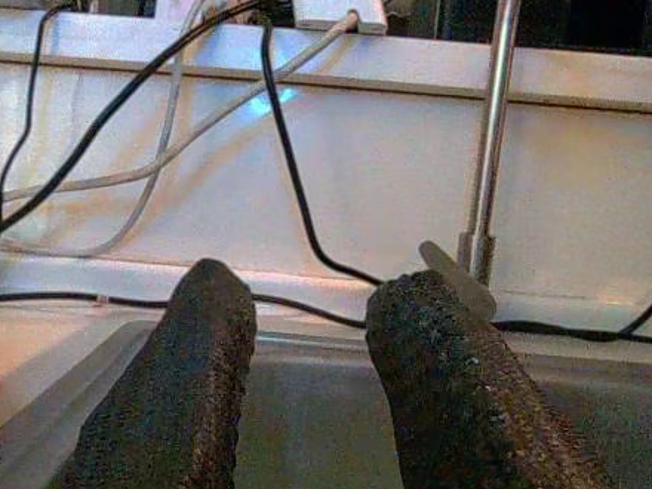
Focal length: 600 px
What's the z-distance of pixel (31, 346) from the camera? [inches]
14.5 inches, roughly.
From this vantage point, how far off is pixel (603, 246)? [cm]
Approximately 52.7 centimetres.
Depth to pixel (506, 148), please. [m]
Pixel (506, 148) sits about 0.512 metres away.
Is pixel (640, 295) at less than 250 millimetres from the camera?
No.
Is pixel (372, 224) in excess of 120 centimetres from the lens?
No.
